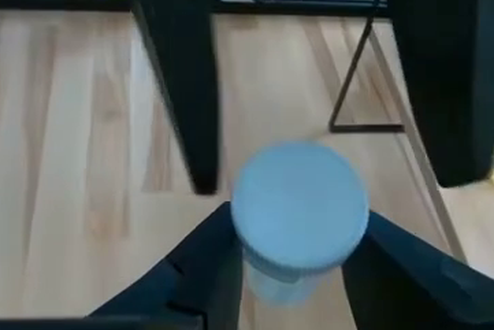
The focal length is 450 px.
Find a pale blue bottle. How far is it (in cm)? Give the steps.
Pixel: (294, 210)
Opposite edges: (239, 235), (367, 202)
Apparent span = sqrt((367 - 239)**2 + (235 - 202)**2) = 132 px
Real span ~ 2.5 cm
Depth = focal length * real span / apparent span = 450 * 2.5 / 132 = 8.5 cm
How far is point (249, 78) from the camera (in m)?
0.556
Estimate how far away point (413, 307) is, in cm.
6.7
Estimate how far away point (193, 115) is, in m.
0.073
